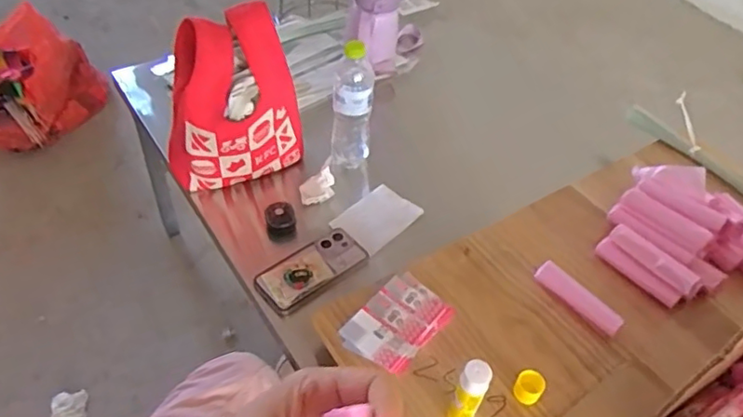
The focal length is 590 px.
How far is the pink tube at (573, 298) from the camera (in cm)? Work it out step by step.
Opposite edges: (539, 267), (617, 330)
Physical size ≈ 13.3 cm
Size in pixels = √((617 - 539)² + (330 - 267)²) = 100 px
Distance from the camera = focal length × physical size / size in pixels = 590 × 13.3 / 100 = 78.5 cm
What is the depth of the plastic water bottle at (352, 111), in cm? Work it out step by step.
Opposite edges: (356, 39), (347, 168)
Physical size ≈ 20.7 cm
Size in pixels = √((356 - 347)² + (168 - 39)²) = 129 px
Distance from the camera = focal length × physical size / size in pixels = 590 × 20.7 / 129 = 94.7 cm
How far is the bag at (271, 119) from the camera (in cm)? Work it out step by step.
Opposite edges: (239, 3), (237, 183)
Physical size ≈ 27.9 cm
Size in pixels = √((239 - 237)² + (183 - 3)²) = 180 px
Distance from the camera = focal length × physical size / size in pixels = 590 × 27.9 / 180 = 91.5 cm
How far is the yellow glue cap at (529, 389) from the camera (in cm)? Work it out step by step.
Opposite edges: (529, 369), (529, 406)
Physical size ≈ 4.3 cm
Size in pixels = 406 - 369 = 37 px
Distance from the camera = focal length × physical size / size in pixels = 590 × 4.3 / 37 = 68.6 cm
